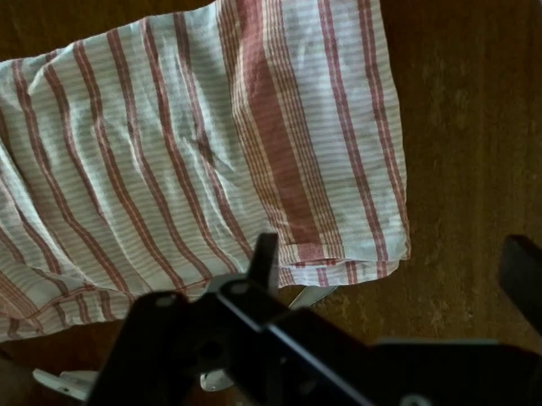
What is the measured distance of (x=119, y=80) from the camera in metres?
0.365

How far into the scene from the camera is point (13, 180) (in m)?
0.382

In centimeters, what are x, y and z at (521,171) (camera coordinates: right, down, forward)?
(22.5, -2.8, 35.3)

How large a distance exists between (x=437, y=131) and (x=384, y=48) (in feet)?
0.298

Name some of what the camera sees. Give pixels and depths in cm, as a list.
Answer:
- towel [170,158]: 36.2 cm

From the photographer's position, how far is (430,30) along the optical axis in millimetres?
323

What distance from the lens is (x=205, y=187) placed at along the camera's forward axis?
369 mm

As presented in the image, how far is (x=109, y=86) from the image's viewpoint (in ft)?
1.204

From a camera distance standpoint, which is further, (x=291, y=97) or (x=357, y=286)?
(x=357, y=286)

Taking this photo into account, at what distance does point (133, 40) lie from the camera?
0.353 meters

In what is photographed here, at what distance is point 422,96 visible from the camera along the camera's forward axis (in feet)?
1.121

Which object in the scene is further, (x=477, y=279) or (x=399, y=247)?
(x=477, y=279)

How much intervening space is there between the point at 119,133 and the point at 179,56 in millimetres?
82

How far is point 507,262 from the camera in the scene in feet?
0.485

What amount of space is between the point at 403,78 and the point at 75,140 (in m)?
0.282

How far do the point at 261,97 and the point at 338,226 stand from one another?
0.131 m

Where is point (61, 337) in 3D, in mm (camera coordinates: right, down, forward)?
(-234, 151, 489)

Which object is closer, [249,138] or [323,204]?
[249,138]
